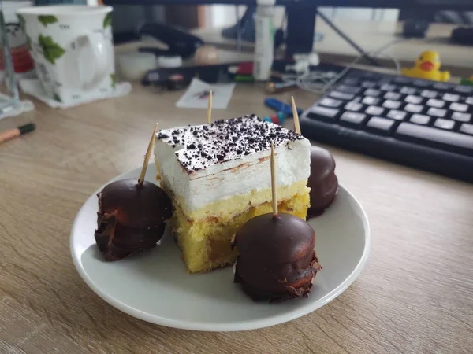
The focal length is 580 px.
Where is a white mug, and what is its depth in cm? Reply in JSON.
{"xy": [71, 49], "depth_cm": 59.3}
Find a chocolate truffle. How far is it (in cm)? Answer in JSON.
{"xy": [275, 257], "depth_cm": 31.5}
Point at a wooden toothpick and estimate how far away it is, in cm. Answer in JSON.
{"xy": [273, 182], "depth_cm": 33.5}
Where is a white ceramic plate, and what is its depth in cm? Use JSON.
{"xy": [215, 289], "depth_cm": 34.0}
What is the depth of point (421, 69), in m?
0.649
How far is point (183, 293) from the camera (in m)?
0.334
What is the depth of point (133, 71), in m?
0.735
